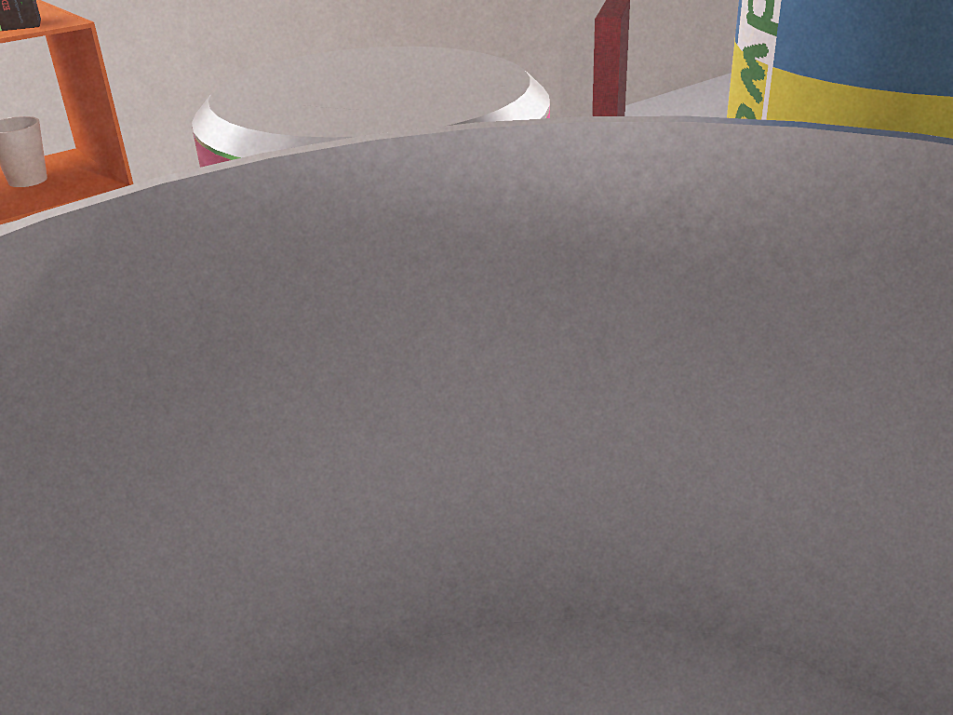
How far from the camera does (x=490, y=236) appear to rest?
161 mm

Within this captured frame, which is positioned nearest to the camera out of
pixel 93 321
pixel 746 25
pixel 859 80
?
pixel 93 321

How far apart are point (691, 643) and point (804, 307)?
0.268 feet

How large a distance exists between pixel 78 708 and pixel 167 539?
0.030 m

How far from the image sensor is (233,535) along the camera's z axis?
0.167 m

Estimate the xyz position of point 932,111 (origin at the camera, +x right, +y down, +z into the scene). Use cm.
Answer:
(7.5, -4.1, 15.4)

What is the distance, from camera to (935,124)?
0.155 metres

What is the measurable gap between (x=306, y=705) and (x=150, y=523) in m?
0.060

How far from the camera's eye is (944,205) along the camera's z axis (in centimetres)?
14.0

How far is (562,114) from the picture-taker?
3.437 m

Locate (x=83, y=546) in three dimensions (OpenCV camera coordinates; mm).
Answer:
(-61, 29, 144)

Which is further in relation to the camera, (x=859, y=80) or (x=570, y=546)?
(x=570, y=546)

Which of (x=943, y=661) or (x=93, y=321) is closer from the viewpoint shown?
(x=93, y=321)

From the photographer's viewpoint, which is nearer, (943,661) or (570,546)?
(943,661)

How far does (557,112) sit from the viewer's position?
3416mm

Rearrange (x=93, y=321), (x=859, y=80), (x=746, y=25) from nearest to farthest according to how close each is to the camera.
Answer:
1. (x=93, y=321)
2. (x=859, y=80)
3. (x=746, y=25)

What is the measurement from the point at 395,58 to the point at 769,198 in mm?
98

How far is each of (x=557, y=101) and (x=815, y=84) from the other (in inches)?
132.06

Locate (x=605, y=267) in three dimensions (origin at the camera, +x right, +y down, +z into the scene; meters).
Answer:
(0.023, -0.016, 0.164)

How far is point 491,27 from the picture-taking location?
3077 millimetres

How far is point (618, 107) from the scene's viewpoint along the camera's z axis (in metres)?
2.632

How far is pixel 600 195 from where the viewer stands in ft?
0.518

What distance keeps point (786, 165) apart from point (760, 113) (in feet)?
0.108
